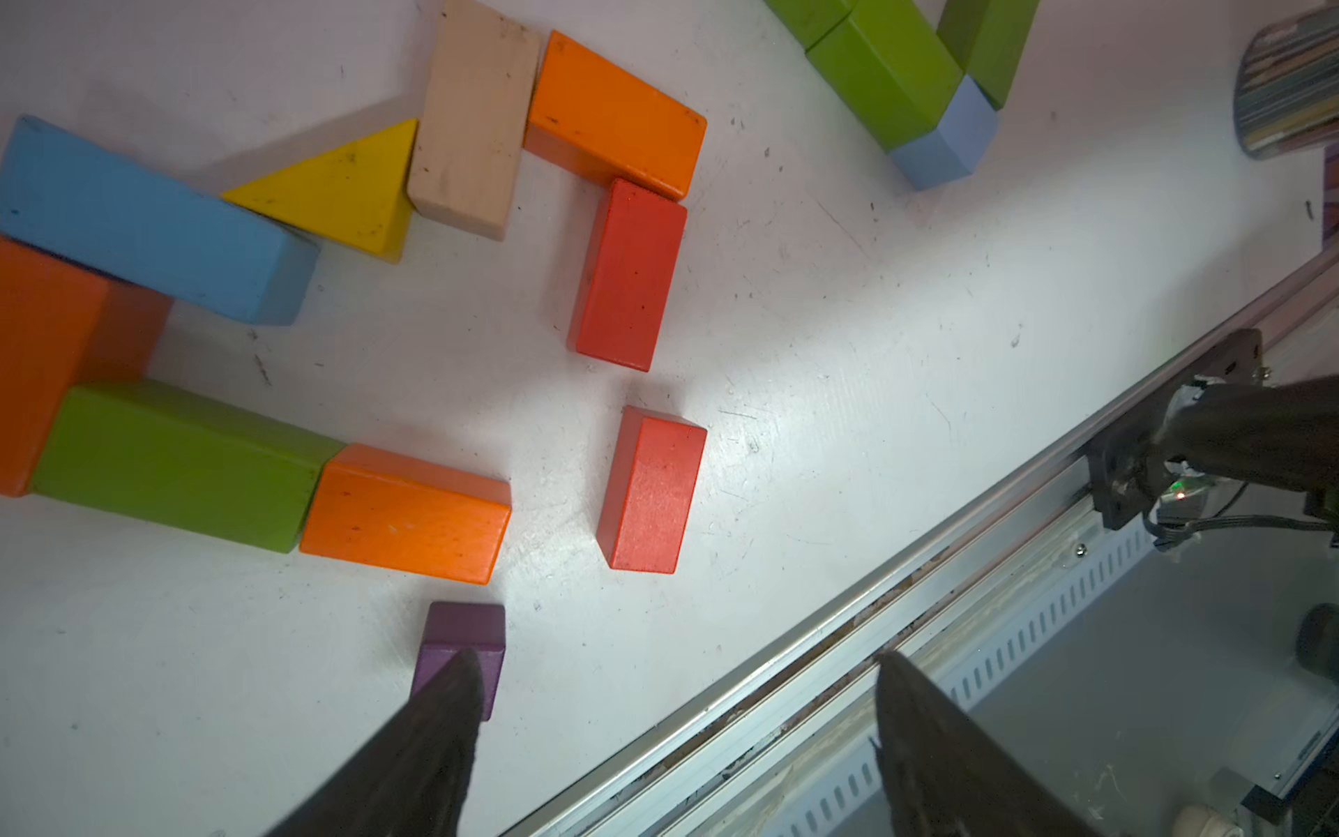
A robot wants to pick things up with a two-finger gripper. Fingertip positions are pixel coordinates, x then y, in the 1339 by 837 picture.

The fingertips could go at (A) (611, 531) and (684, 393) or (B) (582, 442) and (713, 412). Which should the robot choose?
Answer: B

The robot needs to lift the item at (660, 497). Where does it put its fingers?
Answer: [[594, 395], [686, 559]]

